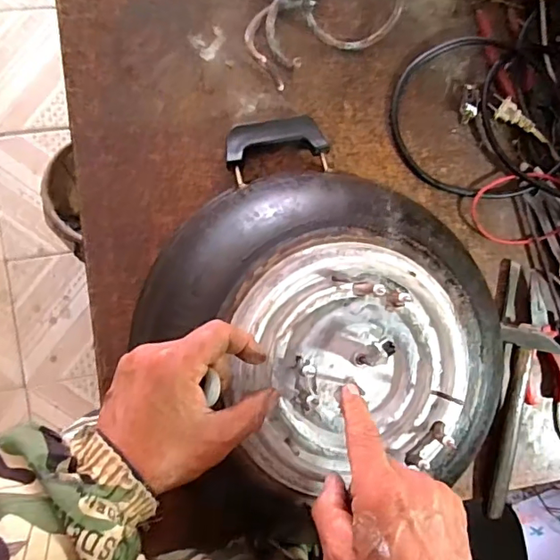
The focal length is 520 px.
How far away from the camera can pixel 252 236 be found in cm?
42.1

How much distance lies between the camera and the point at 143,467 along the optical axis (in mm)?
323

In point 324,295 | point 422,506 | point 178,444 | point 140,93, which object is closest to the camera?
point 422,506

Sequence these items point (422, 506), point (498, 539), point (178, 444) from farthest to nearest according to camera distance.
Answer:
point (498, 539)
point (178, 444)
point (422, 506)

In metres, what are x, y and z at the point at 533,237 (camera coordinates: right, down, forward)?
(0.289, -0.048, 0.566)

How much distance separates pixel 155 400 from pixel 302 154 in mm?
313

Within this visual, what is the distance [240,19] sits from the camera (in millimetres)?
547

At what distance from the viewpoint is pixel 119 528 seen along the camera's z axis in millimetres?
307

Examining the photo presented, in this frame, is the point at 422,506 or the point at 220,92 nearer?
the point at 422,506

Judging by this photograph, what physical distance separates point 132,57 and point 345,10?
230 mm

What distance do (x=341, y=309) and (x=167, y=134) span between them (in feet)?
0.893

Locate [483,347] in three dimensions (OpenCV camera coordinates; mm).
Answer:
(174, 57, 429)

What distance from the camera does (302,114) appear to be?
543mm

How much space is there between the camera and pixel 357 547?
297 mm

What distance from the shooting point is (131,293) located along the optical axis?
52.1 cm

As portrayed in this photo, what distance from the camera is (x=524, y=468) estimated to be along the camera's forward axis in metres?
0.553

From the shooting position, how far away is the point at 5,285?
48.55 inches

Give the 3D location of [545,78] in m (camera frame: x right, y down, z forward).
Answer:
(0.304, -0.232, 0.570)

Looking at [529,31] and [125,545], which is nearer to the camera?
[125,545]

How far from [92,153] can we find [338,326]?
0.974 feet

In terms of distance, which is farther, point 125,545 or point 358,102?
point 358,102

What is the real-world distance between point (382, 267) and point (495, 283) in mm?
225

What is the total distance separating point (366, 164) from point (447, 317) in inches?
8.40
